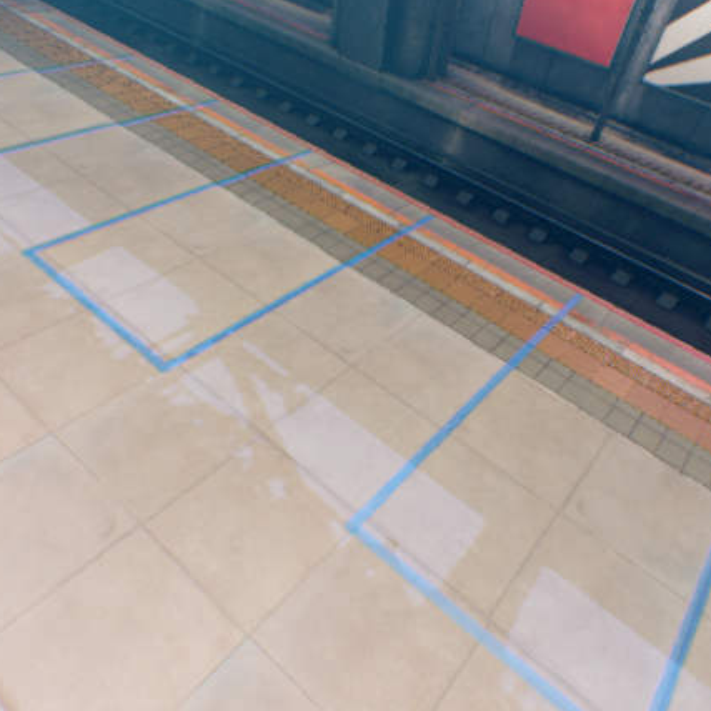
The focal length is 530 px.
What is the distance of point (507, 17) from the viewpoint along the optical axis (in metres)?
14.2

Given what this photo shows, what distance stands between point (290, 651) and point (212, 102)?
37.3 ft

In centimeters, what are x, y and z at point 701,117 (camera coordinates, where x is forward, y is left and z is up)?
(1230, -817, 557)

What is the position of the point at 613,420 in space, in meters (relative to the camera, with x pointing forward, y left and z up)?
(6.58, -3.31, -0.84)

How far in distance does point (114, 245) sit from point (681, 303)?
34.8 feet

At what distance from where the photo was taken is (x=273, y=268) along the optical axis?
26.5 ft

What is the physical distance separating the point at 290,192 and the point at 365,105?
6871 millimetres

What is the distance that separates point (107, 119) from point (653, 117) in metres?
12.4

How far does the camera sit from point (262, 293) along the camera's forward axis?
7.64 m

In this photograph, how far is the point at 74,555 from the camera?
191 inches

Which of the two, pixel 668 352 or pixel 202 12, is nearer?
pixel 668 352

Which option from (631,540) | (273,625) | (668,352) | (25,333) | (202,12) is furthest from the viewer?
(202,12)

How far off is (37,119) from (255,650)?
34.6 ft

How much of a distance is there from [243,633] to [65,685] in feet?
4.38

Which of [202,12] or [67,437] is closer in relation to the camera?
[67,437]

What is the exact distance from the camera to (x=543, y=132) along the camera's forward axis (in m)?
13.1

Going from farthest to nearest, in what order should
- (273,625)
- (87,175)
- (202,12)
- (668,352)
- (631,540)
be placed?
(202,12) → (87,175) → (668,352) → (631,540) → (273,625)

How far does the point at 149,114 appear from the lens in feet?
37.1

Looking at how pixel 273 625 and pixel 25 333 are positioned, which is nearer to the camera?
pixel 273 625

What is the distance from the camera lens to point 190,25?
18.3m

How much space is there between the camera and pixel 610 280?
11.0m

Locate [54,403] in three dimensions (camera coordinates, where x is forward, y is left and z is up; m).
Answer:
(6.00, 3.25, -0.54)

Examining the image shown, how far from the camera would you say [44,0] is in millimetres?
19413
